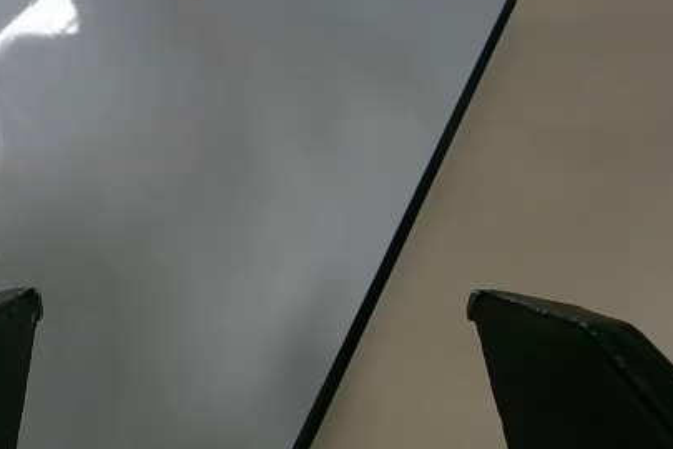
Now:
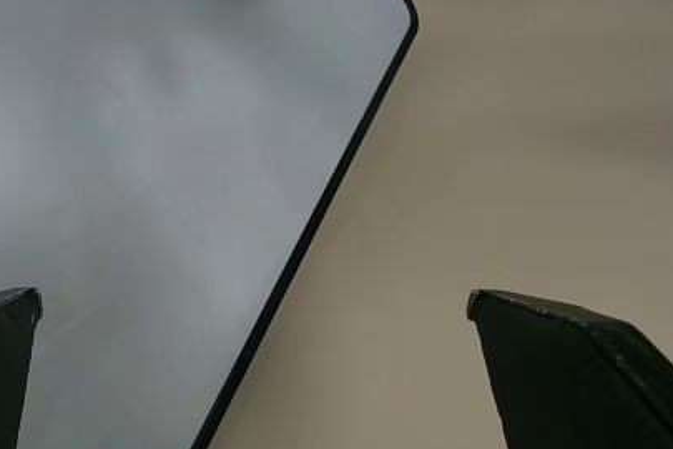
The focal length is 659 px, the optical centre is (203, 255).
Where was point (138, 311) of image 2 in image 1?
[242, 299]
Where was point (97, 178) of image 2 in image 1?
[197, 157]
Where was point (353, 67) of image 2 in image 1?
[447, 41]
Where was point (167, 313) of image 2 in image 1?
[270, 300]
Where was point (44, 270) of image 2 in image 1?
[146, 254]
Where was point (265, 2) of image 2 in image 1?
out of view
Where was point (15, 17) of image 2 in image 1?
out of view
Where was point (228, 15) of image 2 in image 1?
out of view
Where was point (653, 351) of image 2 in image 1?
on the gripper
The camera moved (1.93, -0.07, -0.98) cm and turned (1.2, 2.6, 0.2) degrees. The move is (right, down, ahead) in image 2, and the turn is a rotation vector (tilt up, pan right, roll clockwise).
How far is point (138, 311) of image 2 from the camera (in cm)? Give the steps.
In image 1: (242, 299)
Lens distortion: small
Corrected for the turn = (242, 299) rotated by (-1.2, -2.6, -0.2) degrees = (212, 313)
Disparity in x = 212 − 138 = 74 px
Pixels from centre = 212 − 203 = 9 px
Depth = (focal length × move right − pixels from centre × move ahead) / disparity = (659 × 1.93 − 9 × (-0.98)) / 74 = (1271.87 − (-8.82)) / 74 = 1280.69 / 74 = 17.3 cm
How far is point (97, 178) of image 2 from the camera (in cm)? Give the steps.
In image 1: (197, 157)
Lens distortion: small
Corrected for the turn = (197, 157) rotated by (-1.2, -2.6, -0.2) degrees = (167, 171)
Disparity in x = 167 − 97 = 70 px
Pixels from centre = 167 − 203 = -36 px
Depth = (focal length × move right − pixels from centre × move ahead) / disparity = (659 × 1.93 − (-36) × (-0.98)) / 70 = (1271.87 − 35.28) / 70 = 1236.59 / 70 = 17.7 cm
